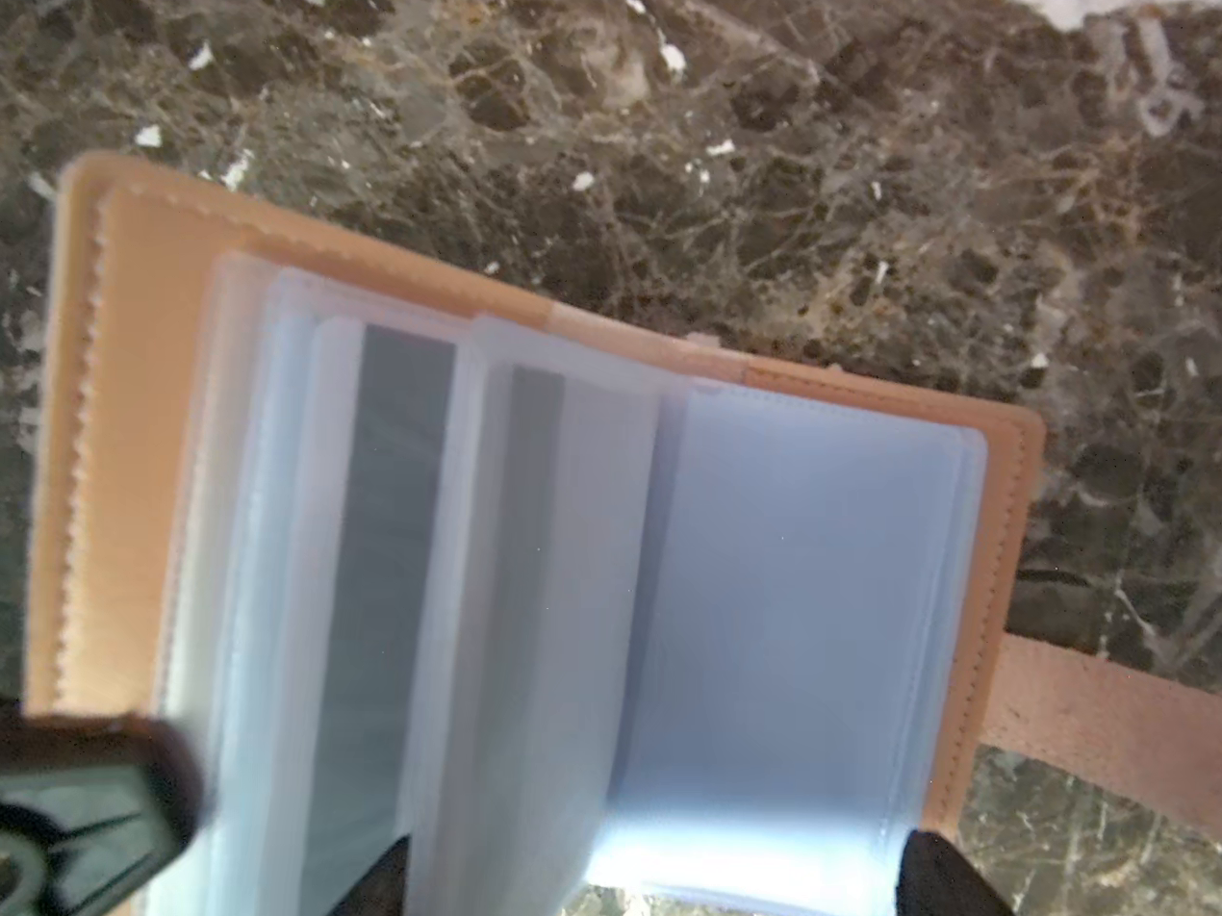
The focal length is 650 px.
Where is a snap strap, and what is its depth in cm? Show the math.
Pixel: (1198, 759)
Endpoints: (1166, 816), (1219, 695)
Size in the image = √((1219 − 1166)² + (816 − 695)²) = 132 px
Actual size ≈ 2.4 cm
Depth = focal length × actual size / size in the image = 650 × 2.4 / 132 = 11.8 cm
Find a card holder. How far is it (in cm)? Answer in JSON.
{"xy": [149, 350], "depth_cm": 8.8}
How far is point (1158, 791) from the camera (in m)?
0.126
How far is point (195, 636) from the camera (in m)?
0.086
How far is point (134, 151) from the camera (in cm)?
14.6
